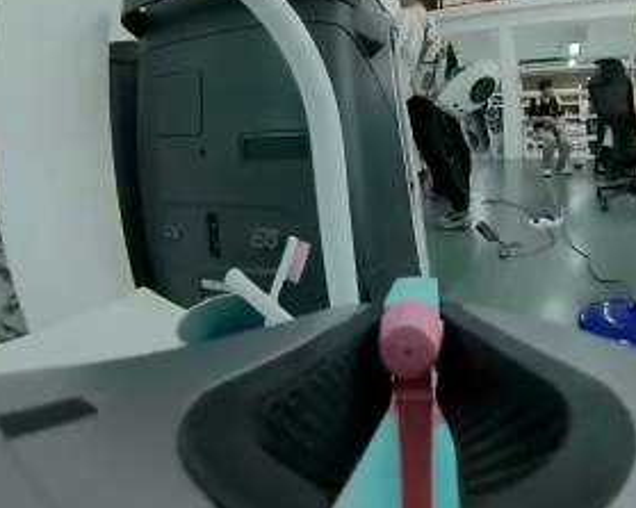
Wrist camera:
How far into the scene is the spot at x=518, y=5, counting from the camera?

343.6 centimeters

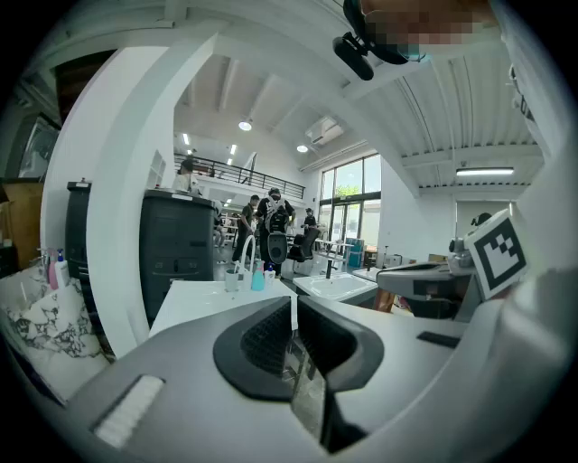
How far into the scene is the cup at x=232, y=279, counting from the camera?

71.0 centimeters

